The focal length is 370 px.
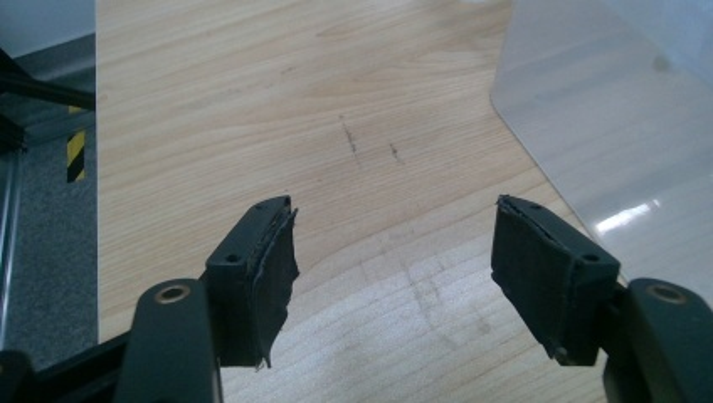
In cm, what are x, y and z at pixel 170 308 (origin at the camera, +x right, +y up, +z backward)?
(-3.2, -1.9, -6.3)

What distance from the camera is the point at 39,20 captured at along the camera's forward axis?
1.108 meters

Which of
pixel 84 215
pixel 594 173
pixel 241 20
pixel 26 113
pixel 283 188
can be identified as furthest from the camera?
pixel 26 113

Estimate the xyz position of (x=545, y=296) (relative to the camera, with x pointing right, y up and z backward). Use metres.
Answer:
(0.041, -0.021, -0.079)

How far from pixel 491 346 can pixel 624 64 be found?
0.118 meters

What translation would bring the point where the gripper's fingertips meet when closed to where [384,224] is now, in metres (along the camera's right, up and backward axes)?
(0.004, -0.004, -0.073)

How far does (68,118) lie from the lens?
1.111 meters

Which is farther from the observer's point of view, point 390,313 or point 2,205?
point 2,205

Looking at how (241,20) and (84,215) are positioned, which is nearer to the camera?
(241,20)

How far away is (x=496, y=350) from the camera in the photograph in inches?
6.01

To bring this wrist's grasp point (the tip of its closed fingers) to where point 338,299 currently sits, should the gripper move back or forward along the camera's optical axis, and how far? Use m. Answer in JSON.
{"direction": "forward", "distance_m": 0.057}

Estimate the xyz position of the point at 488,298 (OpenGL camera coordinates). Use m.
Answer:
(0.059, -0.044, -0.163)

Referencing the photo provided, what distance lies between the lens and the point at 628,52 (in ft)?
0.401

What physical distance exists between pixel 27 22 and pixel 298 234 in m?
1.440

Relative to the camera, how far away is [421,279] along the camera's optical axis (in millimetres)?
171

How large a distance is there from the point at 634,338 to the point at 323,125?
18.8 cm

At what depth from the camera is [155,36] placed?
281 mm

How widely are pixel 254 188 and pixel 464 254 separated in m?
0.117

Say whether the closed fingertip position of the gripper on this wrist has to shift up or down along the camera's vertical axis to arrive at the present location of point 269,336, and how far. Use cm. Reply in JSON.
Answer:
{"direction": "down", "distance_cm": 2.2}

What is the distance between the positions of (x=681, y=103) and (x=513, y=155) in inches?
3.42

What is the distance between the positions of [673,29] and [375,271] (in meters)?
0.137

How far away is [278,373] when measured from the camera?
15.7 centimetres

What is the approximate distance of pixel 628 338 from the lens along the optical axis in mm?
64

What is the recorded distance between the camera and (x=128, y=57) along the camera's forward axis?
270mm

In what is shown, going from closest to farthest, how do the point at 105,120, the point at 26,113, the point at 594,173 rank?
the point at 594,173
the point at 105,120
the point at 26,113

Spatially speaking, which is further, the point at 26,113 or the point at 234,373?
the point at 26,113

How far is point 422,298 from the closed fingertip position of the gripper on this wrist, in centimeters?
6.8
